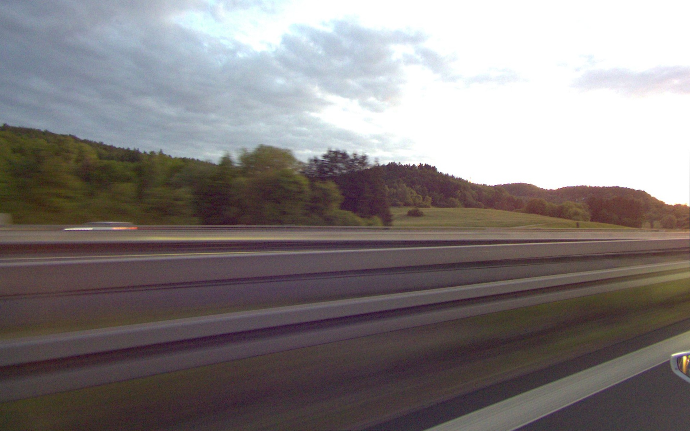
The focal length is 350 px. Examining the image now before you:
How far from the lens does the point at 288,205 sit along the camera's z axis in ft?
184

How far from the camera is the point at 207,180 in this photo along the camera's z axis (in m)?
65.8

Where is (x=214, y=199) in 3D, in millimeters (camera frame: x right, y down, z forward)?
(-24612, -3283, 65595)

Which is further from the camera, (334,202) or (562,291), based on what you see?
(334,202)

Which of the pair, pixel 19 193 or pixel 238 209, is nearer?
pixel 19 193

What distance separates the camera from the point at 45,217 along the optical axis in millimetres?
41446

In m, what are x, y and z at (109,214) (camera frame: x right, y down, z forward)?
(-29.86, -0.45, 44.43)

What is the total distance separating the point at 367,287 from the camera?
8.16 metres

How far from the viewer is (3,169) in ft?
137

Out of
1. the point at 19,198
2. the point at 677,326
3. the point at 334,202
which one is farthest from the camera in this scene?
the point at 334,202

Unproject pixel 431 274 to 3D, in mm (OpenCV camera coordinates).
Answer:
(1720, 1114, 7223)

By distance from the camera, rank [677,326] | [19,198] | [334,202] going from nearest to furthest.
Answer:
[677,326] < [19,198] < [334,202]

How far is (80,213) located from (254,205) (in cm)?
2216

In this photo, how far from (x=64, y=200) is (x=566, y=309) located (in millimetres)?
52942

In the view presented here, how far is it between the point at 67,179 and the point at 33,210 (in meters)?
4.91

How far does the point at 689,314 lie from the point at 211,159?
74.6 metres

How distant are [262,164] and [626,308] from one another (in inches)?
2769

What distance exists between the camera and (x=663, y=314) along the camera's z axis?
578cm

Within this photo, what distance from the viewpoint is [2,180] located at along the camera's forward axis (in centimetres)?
4140

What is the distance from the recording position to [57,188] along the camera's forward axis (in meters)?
42.6

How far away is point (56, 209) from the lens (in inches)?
1716

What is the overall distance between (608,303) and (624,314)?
1637mm

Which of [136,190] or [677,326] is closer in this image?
[677,326]
